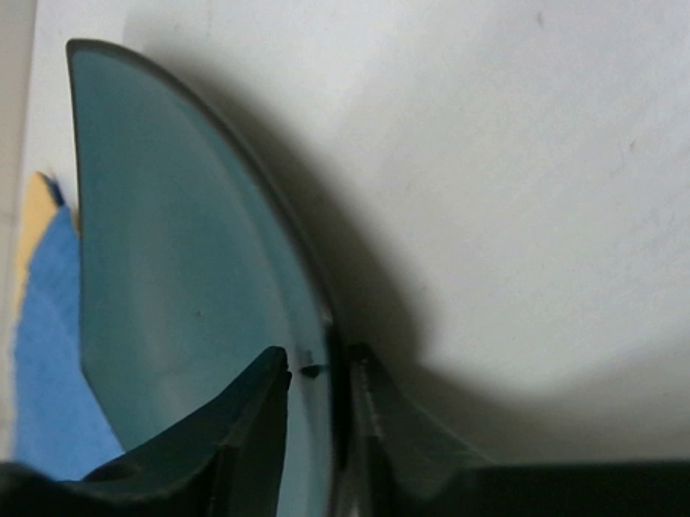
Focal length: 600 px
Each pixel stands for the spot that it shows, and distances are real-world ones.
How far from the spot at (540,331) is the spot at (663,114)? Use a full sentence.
The distance from the spot at (663,114) to the spot at (540,331) is 1.7 inches.

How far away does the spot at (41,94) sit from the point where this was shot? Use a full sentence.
Relative to the camera, the spot at (41,94) sits at a depth of 14.5 inches.

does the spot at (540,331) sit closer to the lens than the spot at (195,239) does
yes

